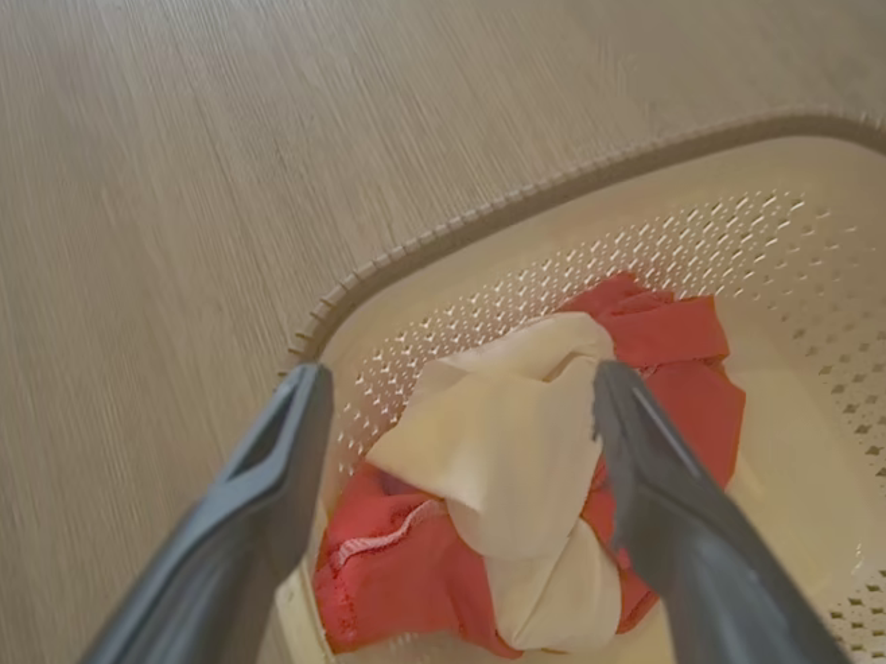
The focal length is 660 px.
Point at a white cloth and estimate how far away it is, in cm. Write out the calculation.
Pixel: (490, 445)
Edge pixels: (488, 343), (497, 627)
Size in pixels = √((497 - 488)² + (627 - 343)²) = 284 px
Real size ≈ 12.5 cm
Distance = focal length × real size / size in pixels = 660 × 12.5 / 284 = 29.0 cm
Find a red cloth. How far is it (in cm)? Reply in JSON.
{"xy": [400, 575], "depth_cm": 24.3}
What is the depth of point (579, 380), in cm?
30.0
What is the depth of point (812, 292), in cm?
34.9
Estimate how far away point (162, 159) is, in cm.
47.0
